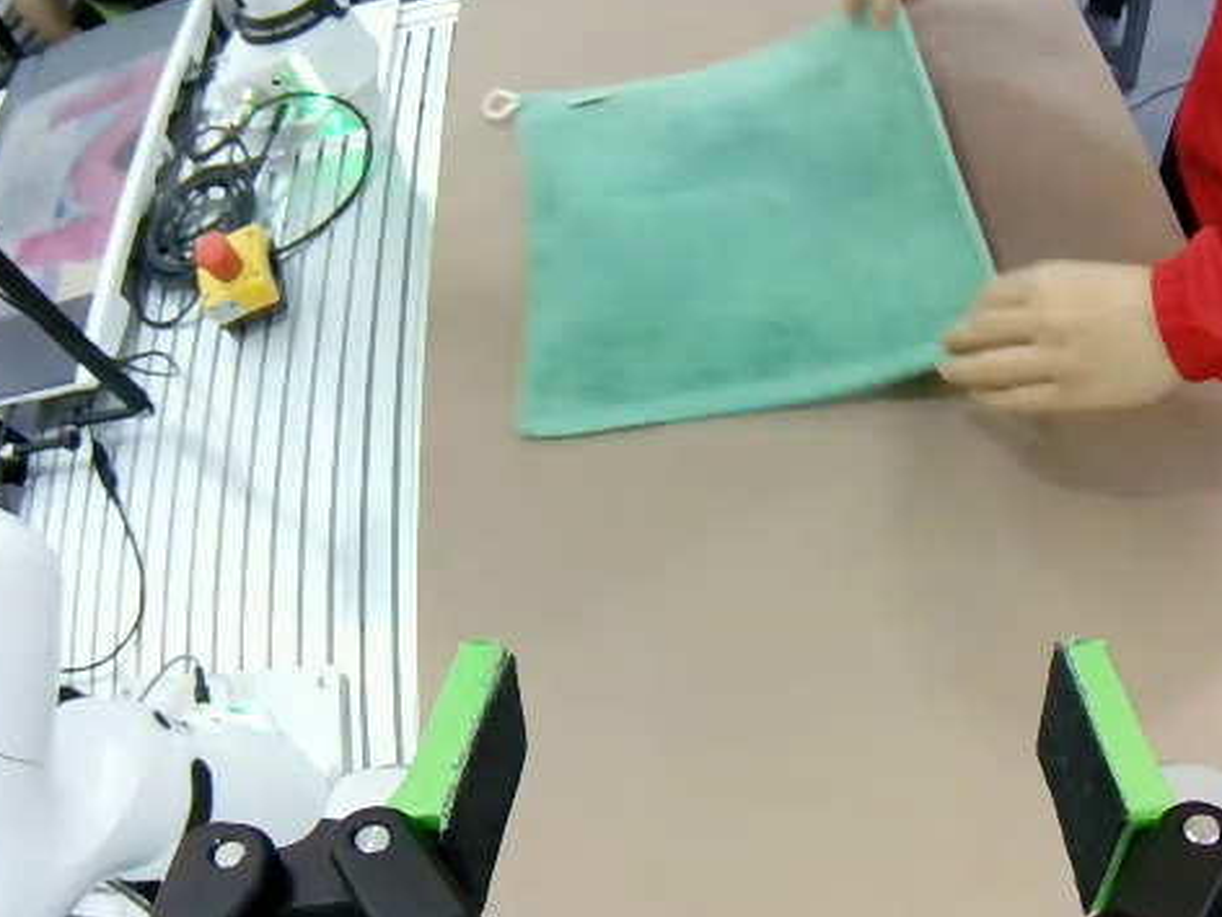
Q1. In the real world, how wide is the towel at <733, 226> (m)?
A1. Close to 0.347 m.

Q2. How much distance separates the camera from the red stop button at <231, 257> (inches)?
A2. The red stop button at <231, 257> sits about 31.1 in away.

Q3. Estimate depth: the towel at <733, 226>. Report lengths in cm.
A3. Somewhere near 70.5 cm.

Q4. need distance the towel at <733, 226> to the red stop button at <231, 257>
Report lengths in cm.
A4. Roughly 48.9 cm in a straight line.

